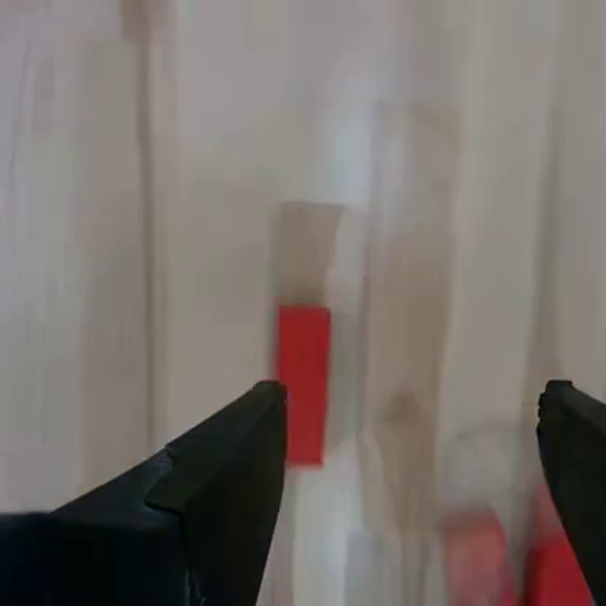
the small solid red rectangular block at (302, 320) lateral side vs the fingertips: left
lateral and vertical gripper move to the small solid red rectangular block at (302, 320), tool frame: left by 1.6in, down by 1.4in
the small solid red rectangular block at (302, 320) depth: 10.0in
